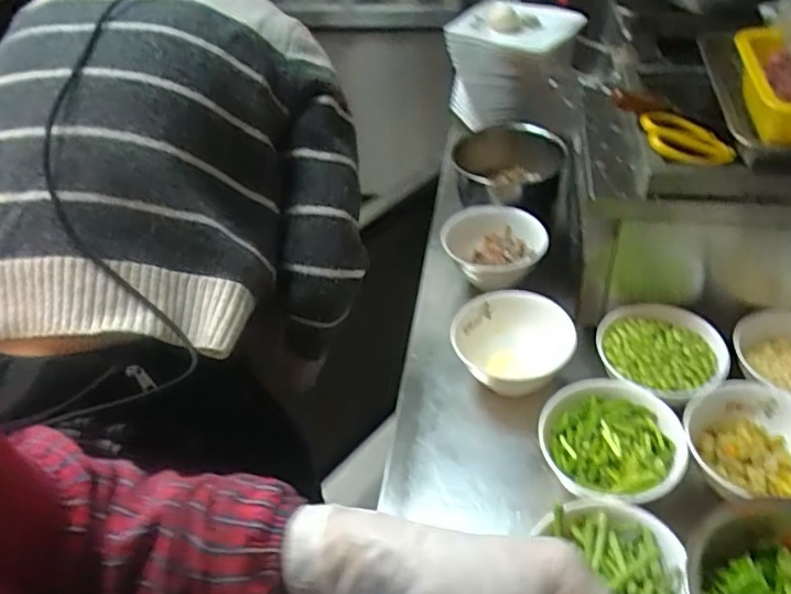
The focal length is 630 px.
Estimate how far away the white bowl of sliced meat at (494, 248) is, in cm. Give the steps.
Opposite edges: (439, 240), (549, 240)
Physical size ≈ 16.0 cm
Size in the image = 549 − 439 = 110 px
Depth = focal length × physical size ÷ size in the image = 630 × 16.0 ÷ 110 = 91.6 cm
